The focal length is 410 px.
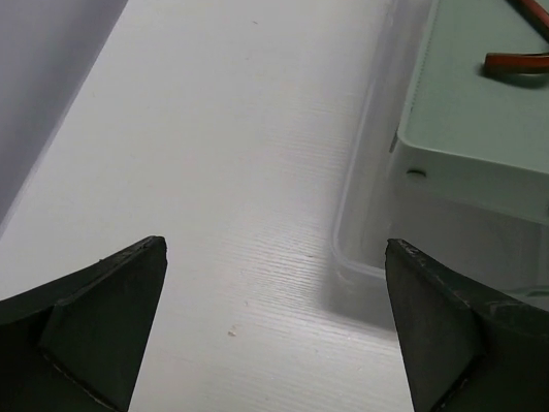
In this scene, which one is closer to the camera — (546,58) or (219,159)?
(546,58)

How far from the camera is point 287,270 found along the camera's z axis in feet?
1.27

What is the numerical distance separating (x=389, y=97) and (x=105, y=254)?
345 millimetres

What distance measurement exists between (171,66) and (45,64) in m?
0.14

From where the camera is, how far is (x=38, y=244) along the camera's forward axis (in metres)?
0.41

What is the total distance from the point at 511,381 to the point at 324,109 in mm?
410

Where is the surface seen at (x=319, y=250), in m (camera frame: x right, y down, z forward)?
(0.044, 0.043, 0.392)

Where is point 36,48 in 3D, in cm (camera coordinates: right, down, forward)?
(-26.4, -17.5, 45.2)

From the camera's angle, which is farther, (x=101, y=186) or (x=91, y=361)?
(x=101, y=186)

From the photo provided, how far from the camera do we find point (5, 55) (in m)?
0.42

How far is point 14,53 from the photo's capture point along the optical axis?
0.43 m

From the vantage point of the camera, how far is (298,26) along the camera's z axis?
49.7 centimetres

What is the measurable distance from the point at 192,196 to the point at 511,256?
32.0cm

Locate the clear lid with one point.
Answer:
(379, 156)

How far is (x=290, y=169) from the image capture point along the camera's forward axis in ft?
1.39

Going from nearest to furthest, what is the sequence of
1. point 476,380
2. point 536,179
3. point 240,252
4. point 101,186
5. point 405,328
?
point 476,380 < point 405,328 < point 536,179 < point 240,252 < point 101,186

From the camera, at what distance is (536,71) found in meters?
0.22

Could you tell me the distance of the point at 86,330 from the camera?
95mm
